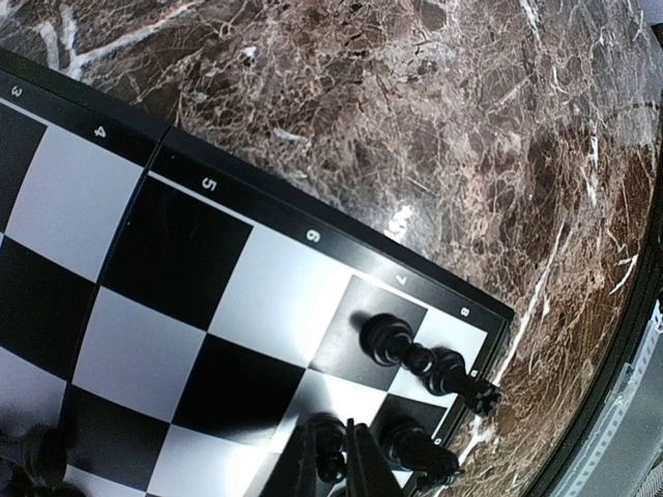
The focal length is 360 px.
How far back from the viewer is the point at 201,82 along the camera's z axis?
0.098 m

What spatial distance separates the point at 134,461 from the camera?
8.6 cm

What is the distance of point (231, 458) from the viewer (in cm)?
9.7

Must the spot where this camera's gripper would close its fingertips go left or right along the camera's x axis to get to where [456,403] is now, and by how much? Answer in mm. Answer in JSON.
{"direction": "right", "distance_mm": 50}

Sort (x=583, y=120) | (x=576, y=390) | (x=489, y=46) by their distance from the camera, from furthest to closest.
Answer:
(x=576, y=390) → (x=583, y=120) → (x=489, y=46)

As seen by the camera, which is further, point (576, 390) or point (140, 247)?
point (576, 390)

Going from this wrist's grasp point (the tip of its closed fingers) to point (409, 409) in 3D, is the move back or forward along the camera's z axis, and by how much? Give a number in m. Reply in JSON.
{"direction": "forward", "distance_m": 0.025}

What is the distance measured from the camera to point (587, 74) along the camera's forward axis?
163 millimetres

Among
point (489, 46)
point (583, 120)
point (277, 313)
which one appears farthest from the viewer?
point (583, 120)

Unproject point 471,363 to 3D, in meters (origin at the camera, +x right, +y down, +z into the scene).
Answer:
(0.058, 0.044, 0.124)

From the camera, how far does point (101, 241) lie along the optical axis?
0.262 ft

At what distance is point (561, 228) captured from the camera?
0.525ft

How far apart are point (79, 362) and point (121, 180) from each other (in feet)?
0.170

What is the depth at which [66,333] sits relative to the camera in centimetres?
7.8

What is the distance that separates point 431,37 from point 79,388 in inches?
6.91

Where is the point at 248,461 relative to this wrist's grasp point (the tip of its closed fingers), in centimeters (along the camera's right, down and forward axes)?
(-2.6, 1.4, 0.6)

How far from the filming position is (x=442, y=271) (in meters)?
0.115

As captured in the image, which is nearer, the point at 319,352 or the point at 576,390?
the point at 319,352

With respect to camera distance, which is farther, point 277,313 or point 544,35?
point 544,35

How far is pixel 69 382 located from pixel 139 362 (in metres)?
0.024

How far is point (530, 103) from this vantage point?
14.5 centimetres

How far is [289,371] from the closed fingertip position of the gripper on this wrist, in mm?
23

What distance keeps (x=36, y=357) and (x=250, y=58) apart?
0.112 m

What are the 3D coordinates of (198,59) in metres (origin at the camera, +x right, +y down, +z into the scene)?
(-0.039, -0.060, 0.097)

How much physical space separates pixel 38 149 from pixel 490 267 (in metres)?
0.169

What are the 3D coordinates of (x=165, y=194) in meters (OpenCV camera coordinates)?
(-0.040, -0.014, 0.084)

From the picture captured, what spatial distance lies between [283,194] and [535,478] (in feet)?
0.862
